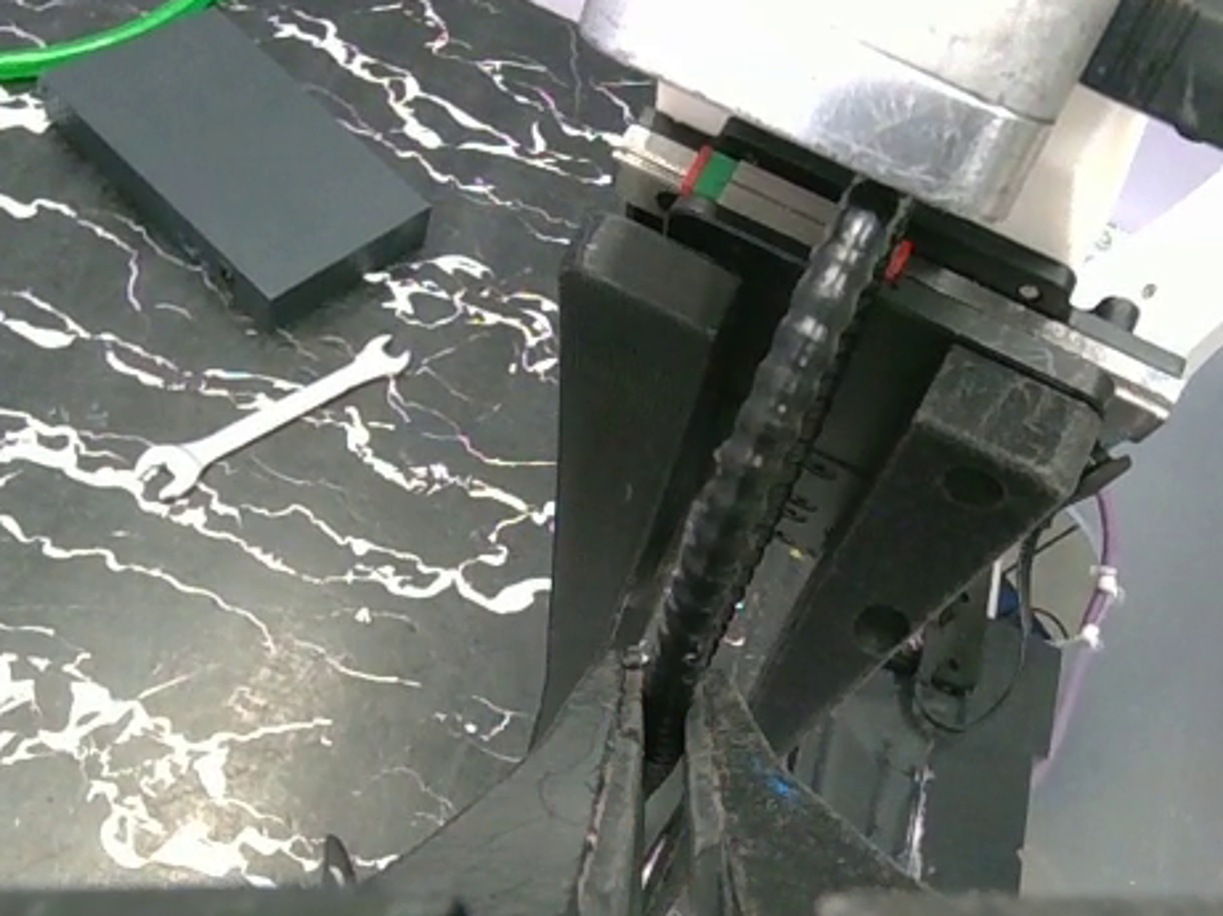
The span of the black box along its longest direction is 16cm.
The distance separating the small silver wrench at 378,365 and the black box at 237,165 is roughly 12cm.
